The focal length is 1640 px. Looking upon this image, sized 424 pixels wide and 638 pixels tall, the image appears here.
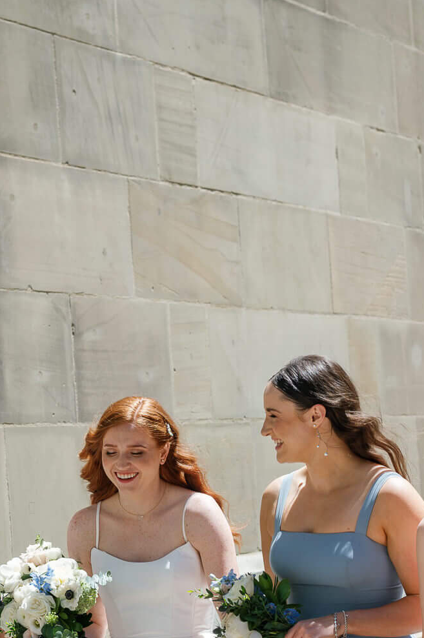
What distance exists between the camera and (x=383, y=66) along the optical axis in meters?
11.7

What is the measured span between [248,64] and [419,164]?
2274 mm

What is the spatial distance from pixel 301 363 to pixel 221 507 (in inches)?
39.6

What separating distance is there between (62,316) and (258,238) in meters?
2.05

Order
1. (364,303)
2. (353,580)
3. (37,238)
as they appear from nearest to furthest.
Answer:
1. (353,580)
2. (37,238)
3. (364,303)

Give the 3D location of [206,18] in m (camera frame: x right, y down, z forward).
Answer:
(-0.04, -1.74, 9.82)

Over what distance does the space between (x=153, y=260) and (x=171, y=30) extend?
1335mm

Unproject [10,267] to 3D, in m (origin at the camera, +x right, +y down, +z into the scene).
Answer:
(-0.99, -0.25, 8.08)

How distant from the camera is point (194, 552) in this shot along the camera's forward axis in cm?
573

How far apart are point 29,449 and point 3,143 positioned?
1506mm

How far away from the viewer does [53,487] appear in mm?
8248

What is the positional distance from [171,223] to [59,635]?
4.28 meters

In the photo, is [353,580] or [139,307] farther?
[139,307]

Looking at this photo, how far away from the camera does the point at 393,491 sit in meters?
5.03

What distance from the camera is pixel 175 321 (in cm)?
928

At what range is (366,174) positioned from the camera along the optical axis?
1136cm

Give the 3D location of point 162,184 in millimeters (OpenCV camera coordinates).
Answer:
(-280, -745, 9275)

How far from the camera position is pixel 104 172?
347 inches

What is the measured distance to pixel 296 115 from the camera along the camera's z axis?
1061 cm

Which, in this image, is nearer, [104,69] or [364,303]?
[104,69]

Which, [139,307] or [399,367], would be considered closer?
[139,307]

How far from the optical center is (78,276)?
8.54 meters

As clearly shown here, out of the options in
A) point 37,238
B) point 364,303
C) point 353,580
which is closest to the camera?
point 353,580
